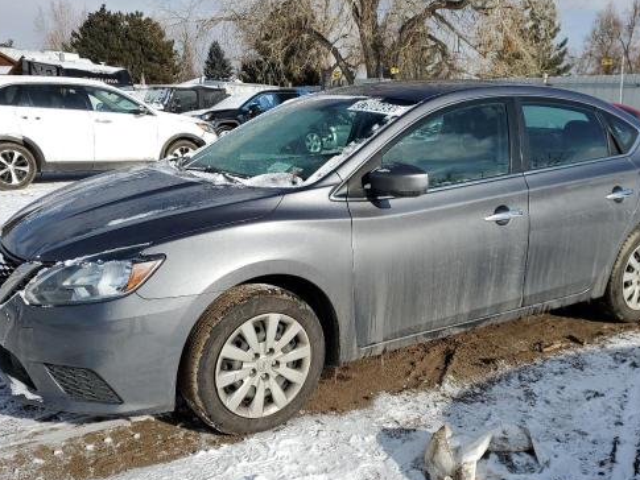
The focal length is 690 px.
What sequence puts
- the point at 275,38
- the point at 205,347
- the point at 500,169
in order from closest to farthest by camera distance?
1. the point at 205,347
2. the point at 500,169
3. the point at 275,38

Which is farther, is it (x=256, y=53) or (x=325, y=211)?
(x=256, y=53)

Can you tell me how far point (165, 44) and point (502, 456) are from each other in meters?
58.0

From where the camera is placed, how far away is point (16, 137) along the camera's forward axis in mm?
10428

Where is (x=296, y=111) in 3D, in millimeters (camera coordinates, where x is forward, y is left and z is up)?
(4418, 150, 818)

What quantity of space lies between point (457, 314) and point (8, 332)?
2245 mm

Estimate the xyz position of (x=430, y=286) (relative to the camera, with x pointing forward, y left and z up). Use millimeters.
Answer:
(3616, -586, -248)

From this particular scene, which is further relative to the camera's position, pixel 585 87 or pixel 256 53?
pixel 256 53

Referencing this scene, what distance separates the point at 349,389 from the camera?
3800 millimetres

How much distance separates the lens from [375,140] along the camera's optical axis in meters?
3.57

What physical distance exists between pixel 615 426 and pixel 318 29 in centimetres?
2374

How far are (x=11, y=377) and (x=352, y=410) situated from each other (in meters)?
1.66

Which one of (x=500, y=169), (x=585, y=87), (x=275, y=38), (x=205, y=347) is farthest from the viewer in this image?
(x=275, y=38)

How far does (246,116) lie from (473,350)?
1402cm

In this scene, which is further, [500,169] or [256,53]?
[256,53]

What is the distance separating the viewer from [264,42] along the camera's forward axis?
25.6 meters

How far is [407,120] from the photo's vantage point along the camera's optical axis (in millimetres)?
3664

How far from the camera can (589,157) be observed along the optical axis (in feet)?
14.3

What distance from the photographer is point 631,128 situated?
4.65 meters

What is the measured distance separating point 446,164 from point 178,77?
2358 inches

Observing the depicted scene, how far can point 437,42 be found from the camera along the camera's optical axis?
25.4 metres

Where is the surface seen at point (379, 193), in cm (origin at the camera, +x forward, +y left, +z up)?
(343, -30, 23)

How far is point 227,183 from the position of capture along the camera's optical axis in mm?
3602
